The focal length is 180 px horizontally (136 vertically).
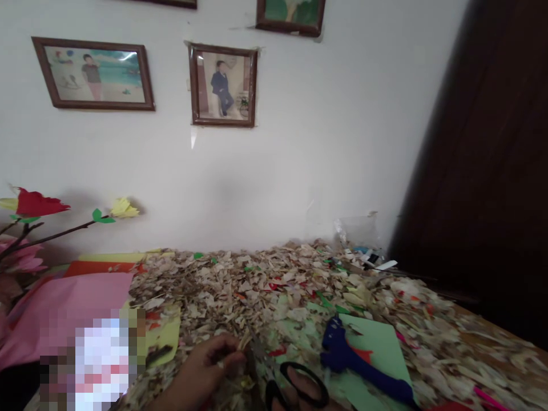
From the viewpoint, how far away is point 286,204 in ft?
1.929

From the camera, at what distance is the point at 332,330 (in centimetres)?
35.8

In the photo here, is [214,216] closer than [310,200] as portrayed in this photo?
Yes

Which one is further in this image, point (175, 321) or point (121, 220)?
point (121, 220)

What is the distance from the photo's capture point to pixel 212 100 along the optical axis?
39.6 centimetres

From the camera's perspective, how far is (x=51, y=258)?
0.366 metres

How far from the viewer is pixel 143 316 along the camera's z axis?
0.269 meters

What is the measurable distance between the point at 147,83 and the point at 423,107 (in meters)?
0.742

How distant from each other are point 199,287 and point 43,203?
41.5 cm

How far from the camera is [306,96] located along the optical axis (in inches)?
19.21

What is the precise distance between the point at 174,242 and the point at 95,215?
0.733 ft

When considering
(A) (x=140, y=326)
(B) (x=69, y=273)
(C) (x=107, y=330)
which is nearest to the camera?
(A) (x=140, y=326)

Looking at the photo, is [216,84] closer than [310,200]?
Yes

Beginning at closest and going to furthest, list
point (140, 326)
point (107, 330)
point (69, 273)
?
point (140, 326)
point (107, 330)
point (69, 273)

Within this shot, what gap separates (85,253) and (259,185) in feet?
1.829

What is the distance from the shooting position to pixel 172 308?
34.9 centimetres

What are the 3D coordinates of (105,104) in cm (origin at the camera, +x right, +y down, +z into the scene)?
(-35.9, -29.0, 31.6)

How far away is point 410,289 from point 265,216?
0.414 meters

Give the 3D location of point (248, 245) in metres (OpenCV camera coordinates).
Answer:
(-0.086, 0.175, 0.588)

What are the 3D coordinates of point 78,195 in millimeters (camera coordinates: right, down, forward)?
(-490, -33, 357)

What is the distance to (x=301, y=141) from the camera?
1.724 feet

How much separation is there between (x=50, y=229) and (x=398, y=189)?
104.7 centimetres

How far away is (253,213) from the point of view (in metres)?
0.556
